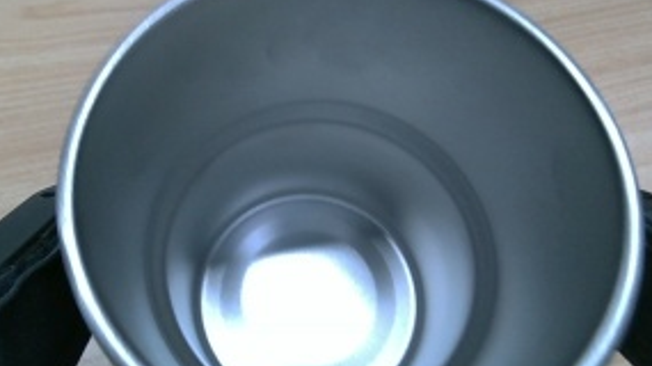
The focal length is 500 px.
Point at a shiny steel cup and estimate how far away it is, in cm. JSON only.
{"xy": [305, 305], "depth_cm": 12.9}
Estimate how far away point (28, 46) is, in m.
0.18
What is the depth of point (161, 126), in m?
0.09
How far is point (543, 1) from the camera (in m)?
0.19
